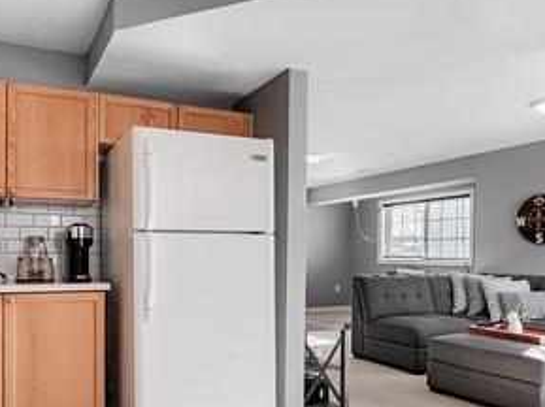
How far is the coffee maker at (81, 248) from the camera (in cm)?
302.3
